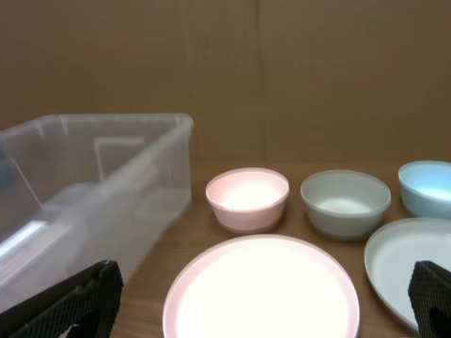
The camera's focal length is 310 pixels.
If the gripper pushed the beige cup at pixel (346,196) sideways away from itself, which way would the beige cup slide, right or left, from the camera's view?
right
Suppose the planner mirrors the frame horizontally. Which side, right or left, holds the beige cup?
left
